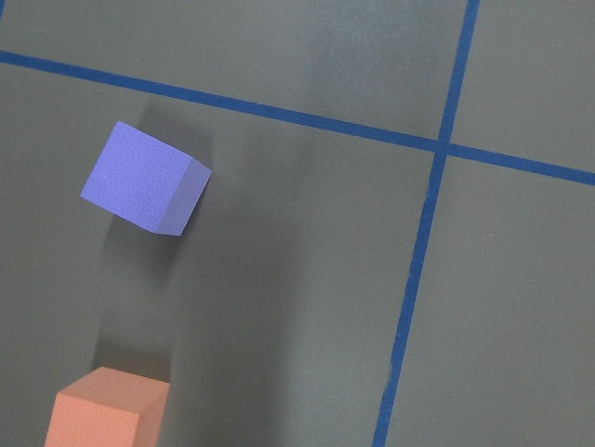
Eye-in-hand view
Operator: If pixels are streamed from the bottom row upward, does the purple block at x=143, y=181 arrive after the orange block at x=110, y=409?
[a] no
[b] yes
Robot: [b]
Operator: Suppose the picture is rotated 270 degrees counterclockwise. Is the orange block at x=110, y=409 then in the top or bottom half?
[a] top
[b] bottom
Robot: [a]
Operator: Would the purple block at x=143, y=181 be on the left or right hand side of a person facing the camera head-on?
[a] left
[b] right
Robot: [b]
